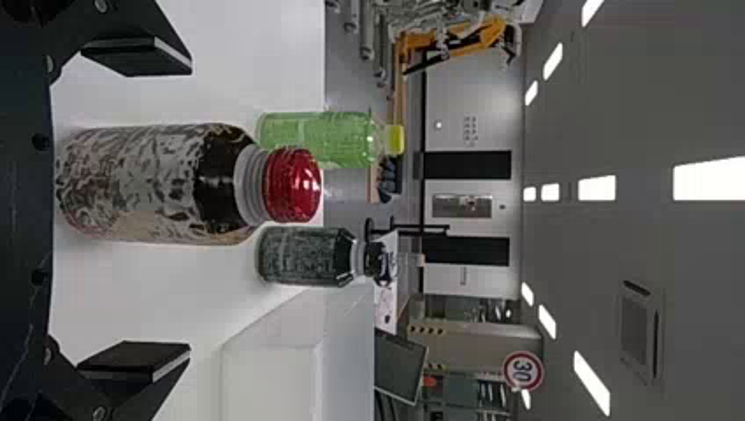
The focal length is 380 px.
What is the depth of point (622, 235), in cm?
394.1
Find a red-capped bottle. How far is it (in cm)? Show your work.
Location: (164, 185)
Edge pixels: (188, 125), (188, 242)
Span in the image = 242 - 125 = 117 px
Physical span ≈ 5.9 cm
Depth = focal length × physical span / span in the image = 380 × 5.9 / 117 = 19.2 cm
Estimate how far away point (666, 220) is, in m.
3.182
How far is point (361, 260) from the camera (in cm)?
40.0
